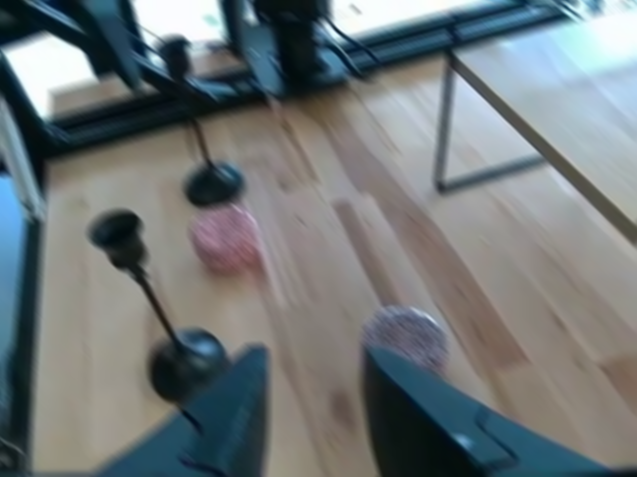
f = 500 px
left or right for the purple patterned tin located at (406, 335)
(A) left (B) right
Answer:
B
